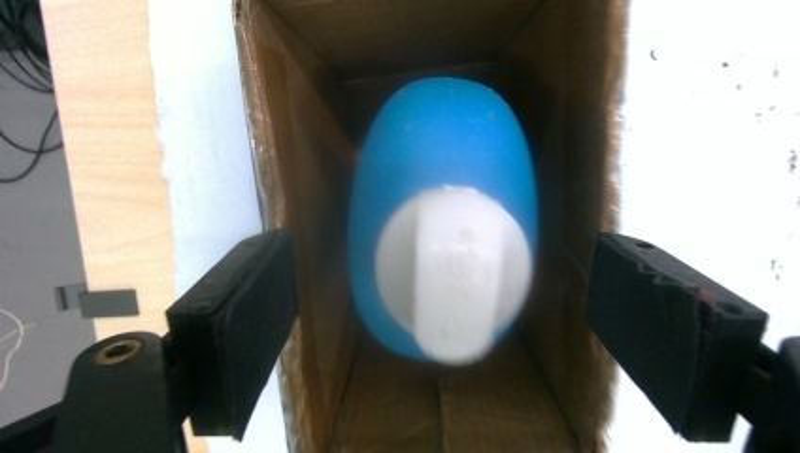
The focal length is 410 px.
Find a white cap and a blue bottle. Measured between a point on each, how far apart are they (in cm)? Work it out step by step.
White cap: at (451, 272), depth ≈ 9.1 cm
Blue bottle: at (444, 159), depth ≈ 10.7 cm
Gap in the image plane ≈ 2.8 cm
Depth gap = 10.7 − 9.1 = 1.6 cm
Distance = √(gap in the image plane² + depth gap²) = √(2.8² + 1.6²) = 3.2 cm
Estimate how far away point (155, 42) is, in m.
0.280
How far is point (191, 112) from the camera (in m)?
0.283
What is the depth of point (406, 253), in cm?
9.4
